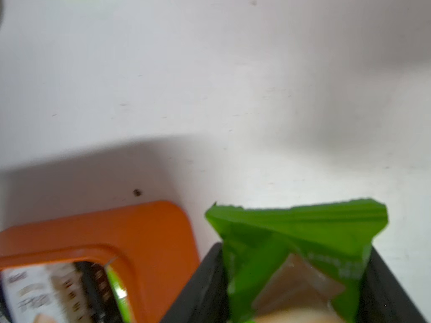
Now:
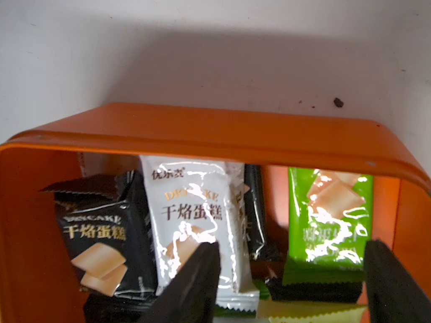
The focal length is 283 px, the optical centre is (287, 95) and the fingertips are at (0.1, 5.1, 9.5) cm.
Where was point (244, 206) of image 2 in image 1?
[80, 288]
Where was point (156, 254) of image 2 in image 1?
out of view
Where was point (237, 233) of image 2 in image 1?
[66, 312]
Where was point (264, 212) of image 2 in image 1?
[98, 289]
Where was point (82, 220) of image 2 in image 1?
out of view
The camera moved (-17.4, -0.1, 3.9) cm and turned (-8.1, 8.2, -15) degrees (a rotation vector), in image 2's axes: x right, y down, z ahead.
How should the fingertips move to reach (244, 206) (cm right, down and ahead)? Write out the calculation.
In image 1: (80, 288)
Lens distortion: small
Corrected for the turn = (80, 288) rotated by (8.1, -8.2, 15) degrees = (-13, 189)
Shift in x = -13 − 244 = -257 px
Pixels from centre = -13 − 287 = -300 px
Depth = (focal length × move right − pixels from centre × move ahead) / shift = (283 × (-17.4) − (-300) × 3.9) / (-257) = (-4924.2 − (-1170)) / (-257) = -3754.2 / (-257) = 14.6 cm
Right of the camera ≈ -2.3 cm
Down from the camera ≈ 5.4 cm
From the fingertips = (right, down, depth) − fingertips = (-2.3, 5.4, 14.6) − (0.1, 5.1, 9.5) = (-2.4, 0.3, 5.1) cm
Would closing now pinch that exact spot? no
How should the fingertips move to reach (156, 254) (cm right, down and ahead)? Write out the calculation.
In image 1: out of view, so can't triangulate
Depth ≈ 14.2 cm
Right of the camera ≈ -6.6 cm
Down from the camera ≈ 7.5 cm
From the fingertips = (right, down, depth) − fingertips = (-6.6, 7.5, 14.2) − (0.1, 5.1, 9.5) = (-6.7, 2.4, 4.7) cm
Would closing now pinch that exact spot? no
